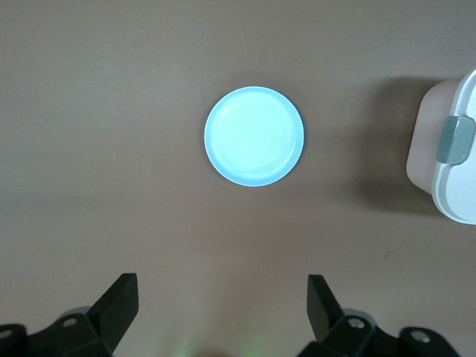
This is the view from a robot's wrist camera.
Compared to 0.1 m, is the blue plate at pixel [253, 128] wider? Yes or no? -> yes
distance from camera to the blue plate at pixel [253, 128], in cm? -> 54.2 cm
